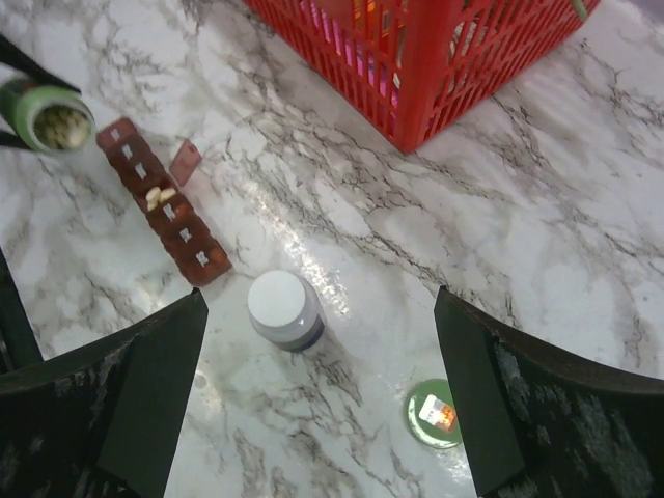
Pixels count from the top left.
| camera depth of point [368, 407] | 32.1 cm |
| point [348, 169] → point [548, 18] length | 21.2 cm |
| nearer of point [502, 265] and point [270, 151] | point [502, 265] |
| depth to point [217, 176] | 40.5 cm |
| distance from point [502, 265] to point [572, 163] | 13.0 cm |
